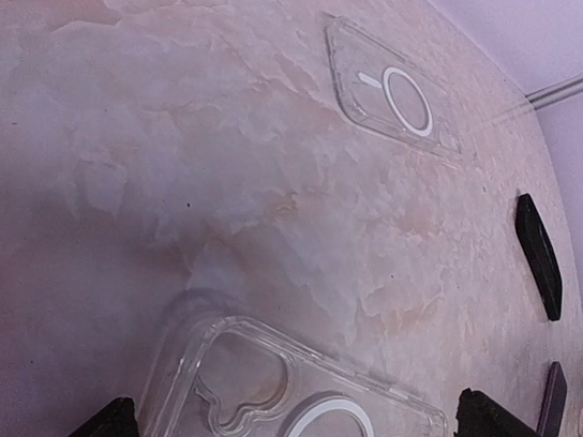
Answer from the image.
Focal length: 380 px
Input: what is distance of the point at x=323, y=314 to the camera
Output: 6.0 inches
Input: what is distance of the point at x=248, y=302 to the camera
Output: 5.2 inches
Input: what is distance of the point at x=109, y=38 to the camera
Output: 4.8 inches
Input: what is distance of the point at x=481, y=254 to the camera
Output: 10.5 inches
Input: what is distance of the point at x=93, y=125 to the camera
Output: 4.4 inches
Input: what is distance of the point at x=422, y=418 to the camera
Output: 7.0 inches
